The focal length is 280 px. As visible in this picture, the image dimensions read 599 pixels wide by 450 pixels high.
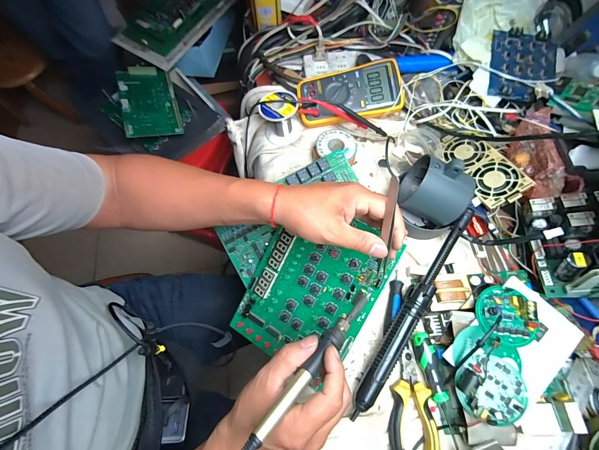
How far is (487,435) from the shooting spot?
12.36 inches

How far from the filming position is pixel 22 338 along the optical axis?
241 mm

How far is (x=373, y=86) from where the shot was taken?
488 millimetres

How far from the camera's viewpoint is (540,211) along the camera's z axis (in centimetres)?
38.2

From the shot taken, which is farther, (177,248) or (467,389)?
(177,248)

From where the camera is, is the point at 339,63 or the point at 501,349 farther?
the point at 339,63

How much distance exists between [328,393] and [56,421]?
253 millimetres

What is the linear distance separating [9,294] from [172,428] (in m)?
0.260

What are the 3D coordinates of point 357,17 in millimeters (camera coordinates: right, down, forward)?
(115, -413, 560)

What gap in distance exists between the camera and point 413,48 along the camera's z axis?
53.7 centimetres

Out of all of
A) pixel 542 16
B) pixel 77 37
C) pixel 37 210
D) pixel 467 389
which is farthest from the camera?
pixel 77 37

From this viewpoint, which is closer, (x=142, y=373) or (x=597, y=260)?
(x=597, y=260)

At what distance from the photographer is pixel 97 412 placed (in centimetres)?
30.1

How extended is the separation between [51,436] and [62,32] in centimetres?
109.1

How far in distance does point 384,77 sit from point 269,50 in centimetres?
24.9

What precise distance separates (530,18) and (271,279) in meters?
0.600

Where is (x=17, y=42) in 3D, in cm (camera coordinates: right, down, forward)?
(-106.0, -68.6, 105.8)

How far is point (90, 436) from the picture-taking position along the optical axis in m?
0.292

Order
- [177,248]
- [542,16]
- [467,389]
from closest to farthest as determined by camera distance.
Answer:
[467,389]
[542,16]
[177,248]

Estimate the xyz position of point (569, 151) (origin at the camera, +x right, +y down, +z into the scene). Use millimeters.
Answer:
(353, -96, 367)

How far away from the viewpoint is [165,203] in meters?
0.325

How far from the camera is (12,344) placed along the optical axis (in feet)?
0.762

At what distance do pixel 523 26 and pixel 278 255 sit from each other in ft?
1.818
